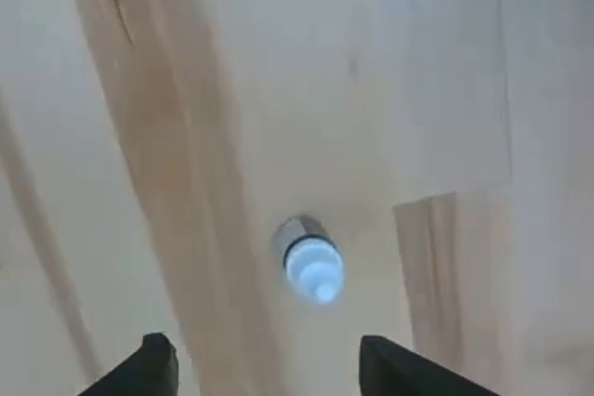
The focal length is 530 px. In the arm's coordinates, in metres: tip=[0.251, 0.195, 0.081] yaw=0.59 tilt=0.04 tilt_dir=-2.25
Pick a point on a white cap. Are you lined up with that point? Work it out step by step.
White cap: at (312, 263)
Going straight down, the gripper lands at: (259, 222)
Error right in the picture ≈ 0.016 m
Error up in the picture ≈ -0.002 m
Picture right, in the arm's axes = (cos(yaw), sin(yaw)) = (cos(0.59), sin(0.59)) = (0.831, 0.556)
Picture up, in the arm's axes = (-sin(yaw), cos(yaw)) = (-0.556, 0.831)
Move = error right × picture right + error up × picture up = 0.016 × (0.831, 0.556) + (-0.002) × (-0.556, 0.831) = (0.014, 0.007) m
Target = tip + move = (0.251, 0.195) + (0.014, 0.007) = (0.265, 0.202) m
Length of the move = √(0.014² + 0.007²) = 0.016 m
Lined up (within 0.02 m)? 0.016 < 0.02, so yes
